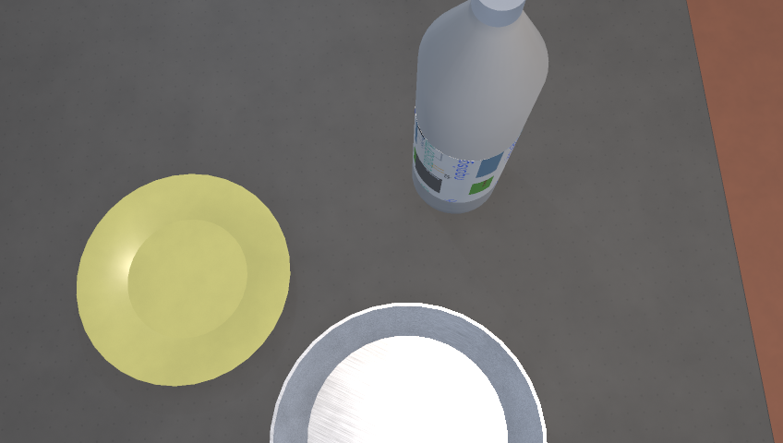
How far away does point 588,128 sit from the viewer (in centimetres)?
65.0

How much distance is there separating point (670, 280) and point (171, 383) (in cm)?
49.2

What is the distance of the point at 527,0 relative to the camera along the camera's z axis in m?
0.690

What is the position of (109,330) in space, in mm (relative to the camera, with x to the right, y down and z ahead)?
(-271, 105, 591)

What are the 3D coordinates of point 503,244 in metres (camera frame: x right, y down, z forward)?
(0.113, 0.023, 0.620)

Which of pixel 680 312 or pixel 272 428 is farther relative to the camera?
pixel 680 312

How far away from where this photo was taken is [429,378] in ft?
1.914

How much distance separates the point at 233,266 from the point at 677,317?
17.30 inches

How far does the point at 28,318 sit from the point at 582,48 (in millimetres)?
640

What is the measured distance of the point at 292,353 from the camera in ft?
1.953

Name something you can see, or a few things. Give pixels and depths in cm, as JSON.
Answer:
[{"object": "bottle", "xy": [473, 100], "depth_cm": 39.3}]

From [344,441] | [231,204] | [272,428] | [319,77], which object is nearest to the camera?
[272,428]

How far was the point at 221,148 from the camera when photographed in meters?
0.651

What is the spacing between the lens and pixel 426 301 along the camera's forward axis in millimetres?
606

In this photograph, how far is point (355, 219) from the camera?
0.629 metres

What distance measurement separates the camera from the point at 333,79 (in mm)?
669

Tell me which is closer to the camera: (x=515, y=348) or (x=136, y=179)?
(x=515, y=348)

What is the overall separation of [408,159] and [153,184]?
26.2 centimetres
